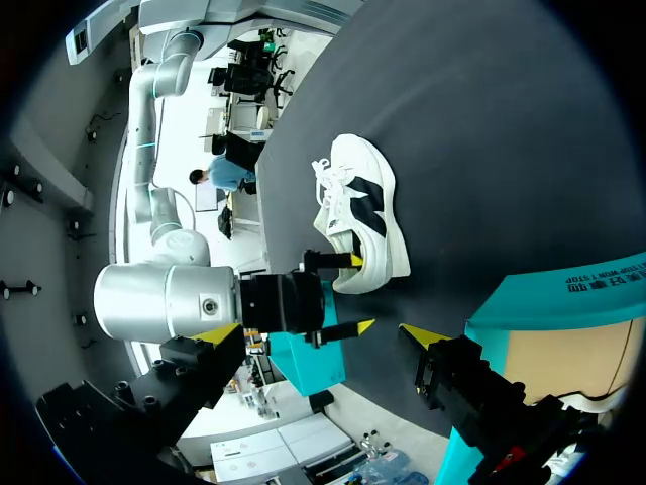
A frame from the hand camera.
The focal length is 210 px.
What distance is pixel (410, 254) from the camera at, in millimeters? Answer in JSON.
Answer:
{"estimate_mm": 321}
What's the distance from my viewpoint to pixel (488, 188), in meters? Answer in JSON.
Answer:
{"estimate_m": 0.194}
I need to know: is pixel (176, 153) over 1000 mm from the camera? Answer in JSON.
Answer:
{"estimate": true}
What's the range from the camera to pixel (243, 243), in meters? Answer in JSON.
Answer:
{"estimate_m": 3.094}
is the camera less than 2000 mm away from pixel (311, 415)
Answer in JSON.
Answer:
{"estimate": false}
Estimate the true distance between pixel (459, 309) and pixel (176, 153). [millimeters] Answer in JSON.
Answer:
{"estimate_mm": 3909}
